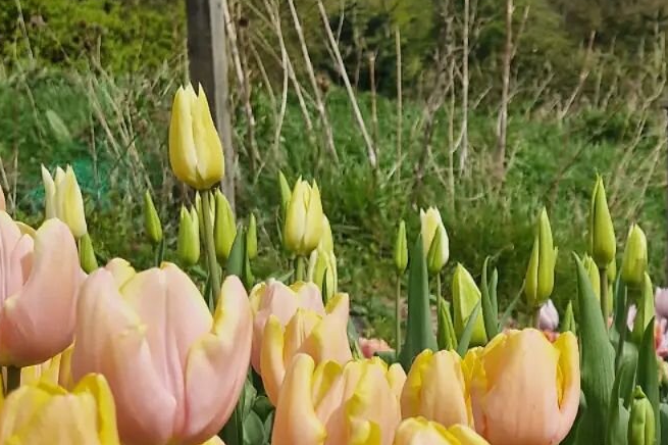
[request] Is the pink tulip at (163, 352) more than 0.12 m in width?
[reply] No
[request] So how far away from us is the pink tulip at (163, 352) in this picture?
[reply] Around 0.64 m
